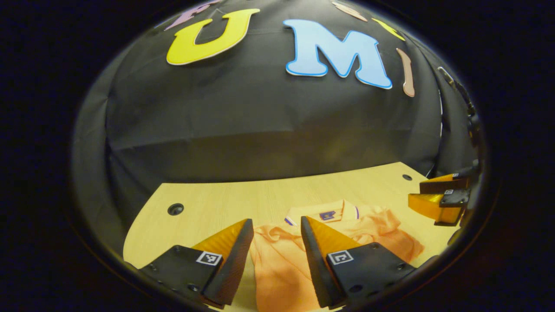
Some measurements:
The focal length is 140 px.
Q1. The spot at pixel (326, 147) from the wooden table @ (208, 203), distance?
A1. 0.410 m

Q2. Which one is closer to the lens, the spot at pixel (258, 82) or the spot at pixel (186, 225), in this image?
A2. the spot at pixel (186, 225)

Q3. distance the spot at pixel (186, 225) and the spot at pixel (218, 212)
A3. 0.099 m

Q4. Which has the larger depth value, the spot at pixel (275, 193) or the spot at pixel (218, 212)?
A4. the spot at pixel (275, 193)

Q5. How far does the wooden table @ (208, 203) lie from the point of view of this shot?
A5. 0.335 m

